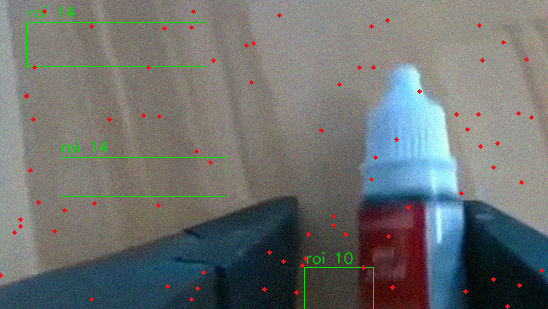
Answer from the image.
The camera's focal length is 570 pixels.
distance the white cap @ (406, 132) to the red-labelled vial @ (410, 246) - 20 millimeters.
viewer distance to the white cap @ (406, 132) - 97 millimeters.
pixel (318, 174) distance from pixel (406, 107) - 25 millimeters.
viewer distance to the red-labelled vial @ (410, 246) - 91 millimeters.
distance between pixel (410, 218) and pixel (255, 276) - 29 millimeters.
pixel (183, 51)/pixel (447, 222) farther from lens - Pixel (183, 51).
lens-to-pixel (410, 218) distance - 92 millimeters.
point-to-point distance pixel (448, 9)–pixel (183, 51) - 58 millimeters.
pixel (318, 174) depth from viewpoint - 116 millimeters.
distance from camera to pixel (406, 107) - 99 millimeters.
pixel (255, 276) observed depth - 77 millimeters.
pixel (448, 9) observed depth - 118 millimeters.
